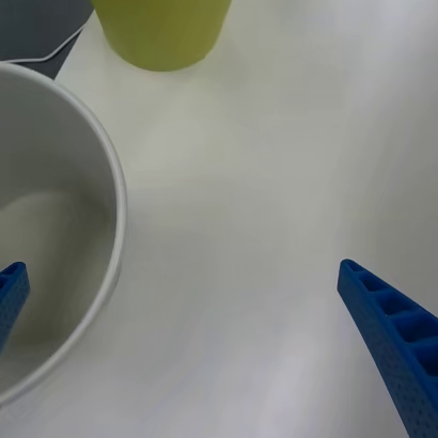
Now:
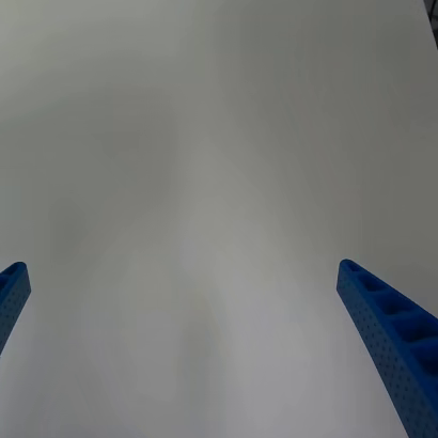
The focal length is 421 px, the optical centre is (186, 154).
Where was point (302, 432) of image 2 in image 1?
out of view
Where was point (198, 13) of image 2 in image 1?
[345, 213]
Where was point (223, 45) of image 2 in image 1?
[356, 253]
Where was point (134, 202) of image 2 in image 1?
[240, 361]
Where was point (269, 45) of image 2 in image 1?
[393, 271]
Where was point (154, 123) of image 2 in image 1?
[278, 298]
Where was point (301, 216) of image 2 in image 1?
out of view
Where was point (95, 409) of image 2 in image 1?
out of view
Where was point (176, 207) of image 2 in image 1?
[272, 382]
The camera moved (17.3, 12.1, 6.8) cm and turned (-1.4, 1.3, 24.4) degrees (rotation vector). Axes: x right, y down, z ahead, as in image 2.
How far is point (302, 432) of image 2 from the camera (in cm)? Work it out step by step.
In image 1: out of view, so can't triangulate
Depth by eye ≈ 30.8 cm
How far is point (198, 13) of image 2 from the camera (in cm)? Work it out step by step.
In image 1: (345, 213)
Lens distortion: small
With the camera's turn undone = (345, 213) rotated by (1.4, -1.3, -24.4) degrees = (342, 134)
Parallax in x = 342 − 198 = 144 px
Pixels from centre = 342 − 186 = 156 px
Depth = (focal length × move right − pixels from centre × move ahead) ÷ parallax = (421 × 17.3 − 156 × 6.8) ÷ 144 = (7283.3 − 1060.8) ÷ 144 = 6222.5 ÷ 144 = 43.2 cm
